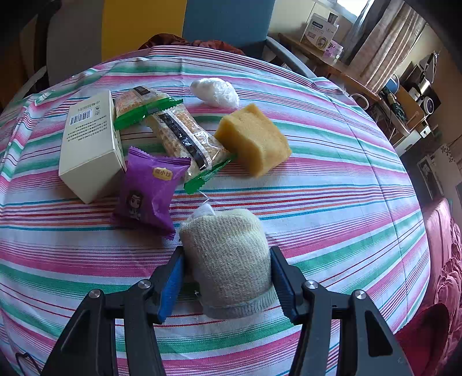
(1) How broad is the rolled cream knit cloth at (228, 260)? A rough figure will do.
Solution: 5 cm
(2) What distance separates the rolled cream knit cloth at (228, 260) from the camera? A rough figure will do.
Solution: 10 cm
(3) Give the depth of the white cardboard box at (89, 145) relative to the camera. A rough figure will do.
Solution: 10 cm
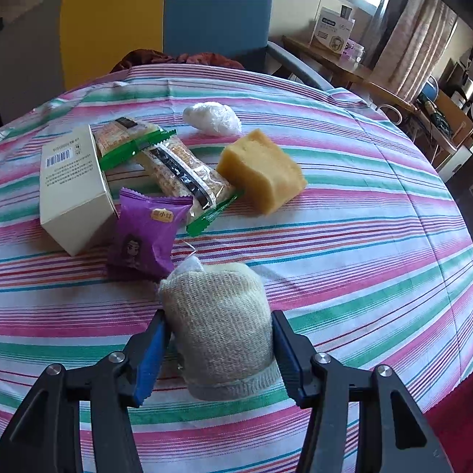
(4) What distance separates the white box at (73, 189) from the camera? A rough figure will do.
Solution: 12 cm
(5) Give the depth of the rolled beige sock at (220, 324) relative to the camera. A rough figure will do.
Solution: 10 cm
